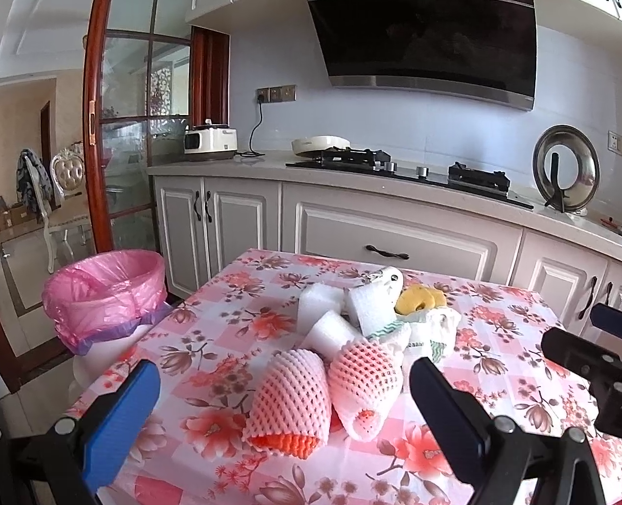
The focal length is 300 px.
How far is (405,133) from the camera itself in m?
1.23

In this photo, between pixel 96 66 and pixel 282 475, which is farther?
pixel 96 66

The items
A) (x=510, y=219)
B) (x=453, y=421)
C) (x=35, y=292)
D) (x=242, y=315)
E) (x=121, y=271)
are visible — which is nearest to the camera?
(x=453, y=421)

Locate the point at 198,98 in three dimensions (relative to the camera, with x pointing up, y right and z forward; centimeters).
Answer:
(93.8, -64.5, 155.4)

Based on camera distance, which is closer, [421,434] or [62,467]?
[62,467]

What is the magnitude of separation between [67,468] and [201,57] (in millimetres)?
1965

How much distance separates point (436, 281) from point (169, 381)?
1.936ft

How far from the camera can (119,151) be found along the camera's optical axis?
49.37 inches

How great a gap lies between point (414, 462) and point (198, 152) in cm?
146.2

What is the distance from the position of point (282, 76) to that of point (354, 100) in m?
0.44

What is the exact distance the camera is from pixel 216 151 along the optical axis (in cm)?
138.7

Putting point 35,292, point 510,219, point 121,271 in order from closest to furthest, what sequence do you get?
point 121,271, point 510,219, point 35,292

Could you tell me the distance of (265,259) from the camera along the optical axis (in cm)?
73.3

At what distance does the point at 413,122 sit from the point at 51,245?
275.0 centimetres

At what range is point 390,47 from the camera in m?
0.97

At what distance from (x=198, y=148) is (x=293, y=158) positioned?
1.554ft

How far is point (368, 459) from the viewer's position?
254 millimetres

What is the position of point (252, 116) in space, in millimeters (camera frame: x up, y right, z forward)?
(785, -320, 1588)

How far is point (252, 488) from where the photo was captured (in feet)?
0.71

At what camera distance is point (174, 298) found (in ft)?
5.06

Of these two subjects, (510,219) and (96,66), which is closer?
(510,219)

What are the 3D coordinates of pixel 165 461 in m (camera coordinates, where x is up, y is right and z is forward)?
(-0.213, -0.147, 0.228)

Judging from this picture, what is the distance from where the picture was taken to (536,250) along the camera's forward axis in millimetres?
623
